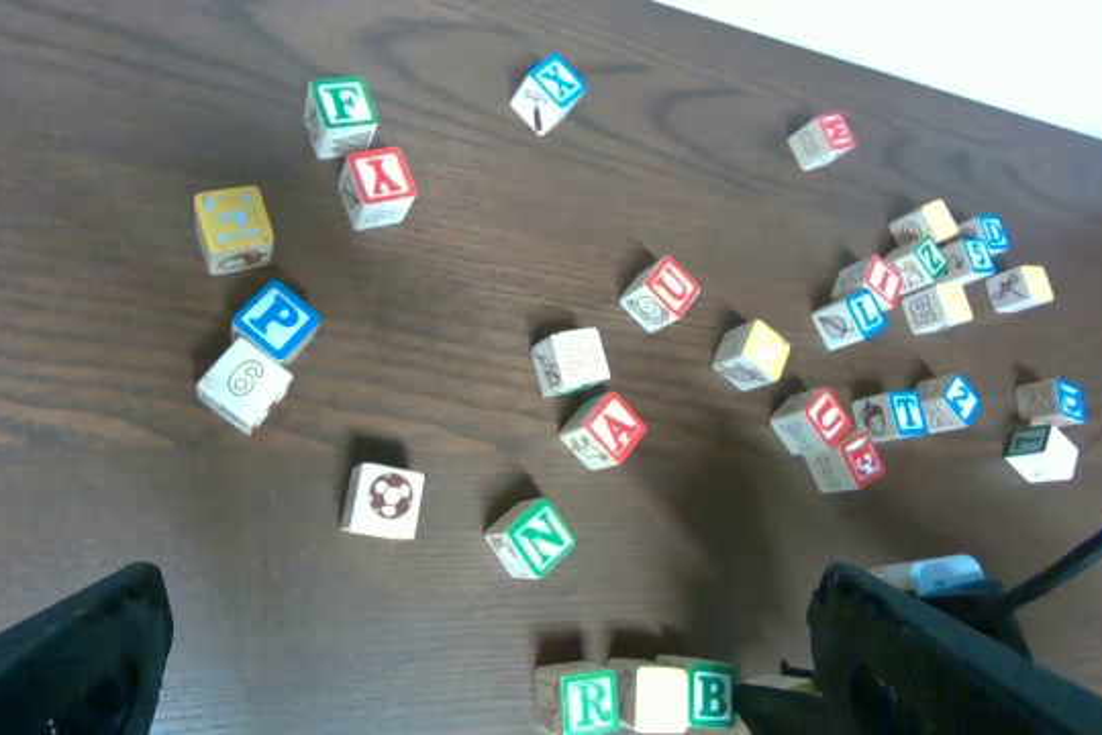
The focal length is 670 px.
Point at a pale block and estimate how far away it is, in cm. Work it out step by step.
Position in the image: (386, 488)
Opposite edges: (347, 495), (420, 508)
Apparent size = √((420 - 347)² + (508 - 495)²) = 74 px
Physical size ≈ 3.4 cm
Distance = focal length · physical size / apparent size = 670 · 3.4 / 74 = 30.8 cm
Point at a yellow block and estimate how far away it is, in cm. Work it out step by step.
Position in the image: (231, 217)
Opposite edges: (200, 225), (266, 215)
Apparent size = √((266 - 200)² + (225 - 215)²) = 67 px
Physical size ≈ 3.0 cm
Distance = focal length · physical size / apparent size = 670 · 3.0 / 67 = 30.0 cm
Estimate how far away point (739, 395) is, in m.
0.43
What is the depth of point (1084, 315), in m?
0.61
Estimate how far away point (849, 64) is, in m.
0.58
